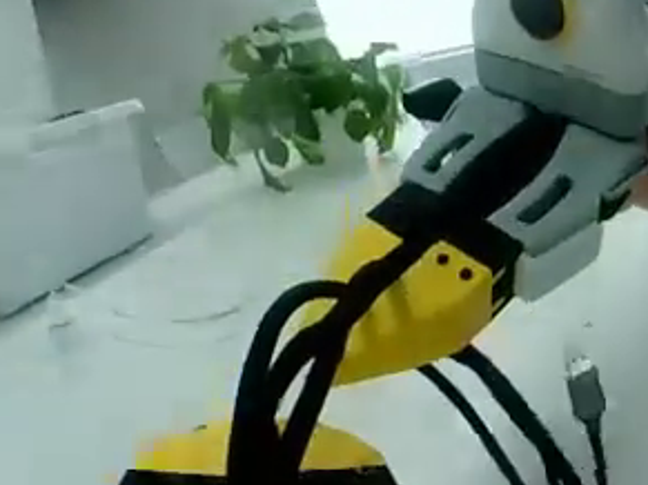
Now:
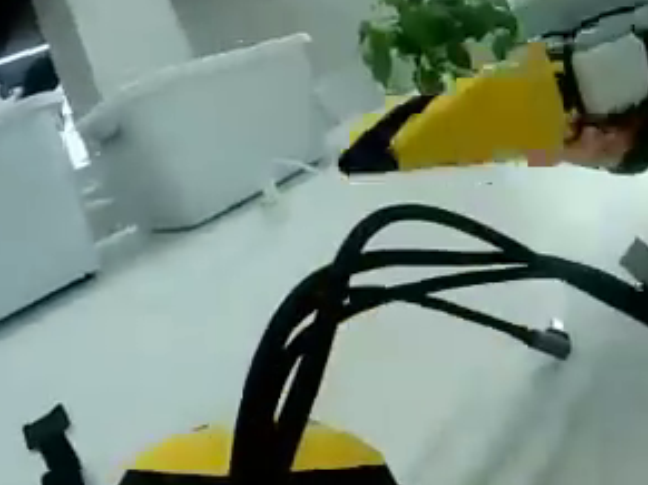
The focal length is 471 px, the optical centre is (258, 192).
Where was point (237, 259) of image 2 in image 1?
[24, 388]
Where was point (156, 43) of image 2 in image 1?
[19, 72]
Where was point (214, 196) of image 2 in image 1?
[25, 285]
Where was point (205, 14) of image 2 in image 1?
[75, 44]
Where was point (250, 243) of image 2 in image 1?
[43, 364]
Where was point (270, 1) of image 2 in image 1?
[140, 35]
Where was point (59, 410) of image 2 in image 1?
out of view
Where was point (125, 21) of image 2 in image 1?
out of view
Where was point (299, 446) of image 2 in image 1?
on the gripper
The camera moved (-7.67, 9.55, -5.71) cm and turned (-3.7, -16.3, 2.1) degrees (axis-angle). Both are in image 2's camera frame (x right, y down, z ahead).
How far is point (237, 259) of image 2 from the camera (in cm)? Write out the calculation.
Same point in image 1: (24, 388)
Lens distortion: too large to triangulate
Depth ≈ 49.7 cm
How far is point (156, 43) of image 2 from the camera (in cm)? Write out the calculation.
Same point in image 1: (19, 72)
Lens distortion: too large to triangulate
Depth ≈ 302.6 cm
